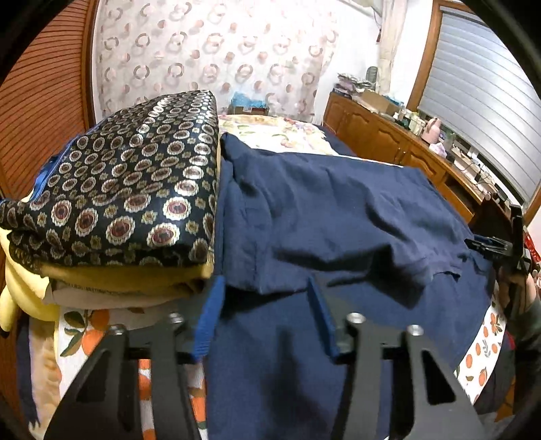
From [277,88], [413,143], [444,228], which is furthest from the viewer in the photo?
[277,88]

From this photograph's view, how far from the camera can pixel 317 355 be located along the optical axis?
0.391 feet

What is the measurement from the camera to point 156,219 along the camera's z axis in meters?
0.093

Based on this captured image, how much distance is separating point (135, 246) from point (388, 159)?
1.677m

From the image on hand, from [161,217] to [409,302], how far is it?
0.218m

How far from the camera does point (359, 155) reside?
163.3 centimetres

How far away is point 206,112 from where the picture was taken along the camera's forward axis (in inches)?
8.35

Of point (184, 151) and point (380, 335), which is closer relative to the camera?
point (380, 335)

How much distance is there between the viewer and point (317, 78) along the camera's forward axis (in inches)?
63.45

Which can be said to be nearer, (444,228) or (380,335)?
(380,335)

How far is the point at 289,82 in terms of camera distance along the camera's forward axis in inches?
63.62

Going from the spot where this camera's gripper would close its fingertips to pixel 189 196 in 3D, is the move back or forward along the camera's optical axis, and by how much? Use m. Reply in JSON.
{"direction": "back", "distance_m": 0.020}

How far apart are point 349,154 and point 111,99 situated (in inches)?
78.70

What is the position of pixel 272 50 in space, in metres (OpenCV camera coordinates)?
(0.062, -1.561, 1.352)

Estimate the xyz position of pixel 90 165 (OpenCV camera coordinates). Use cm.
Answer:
(-15.4, -5.5, 13.0)

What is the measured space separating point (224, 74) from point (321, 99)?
1.017 metres

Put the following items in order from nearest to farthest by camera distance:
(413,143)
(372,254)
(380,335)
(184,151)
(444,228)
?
(380,335)
(184,151)
(372,254)
(444,228)
(413,143)

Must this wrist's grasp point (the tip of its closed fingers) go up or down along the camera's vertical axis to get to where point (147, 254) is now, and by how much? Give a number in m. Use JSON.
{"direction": "up", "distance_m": 0.022}

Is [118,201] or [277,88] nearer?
[118,201]

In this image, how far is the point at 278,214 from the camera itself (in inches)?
7.10

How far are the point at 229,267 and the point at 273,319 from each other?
46 mm

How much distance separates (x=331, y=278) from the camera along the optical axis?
16.2cm

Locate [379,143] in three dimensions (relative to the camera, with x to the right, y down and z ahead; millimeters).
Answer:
(906, -664, 1378)

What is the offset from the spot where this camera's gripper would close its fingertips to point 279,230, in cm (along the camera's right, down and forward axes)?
(1.2, -3.3, 3.9)

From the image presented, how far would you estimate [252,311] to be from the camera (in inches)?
5.27

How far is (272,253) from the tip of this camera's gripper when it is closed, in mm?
31

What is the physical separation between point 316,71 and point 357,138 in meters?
0.785
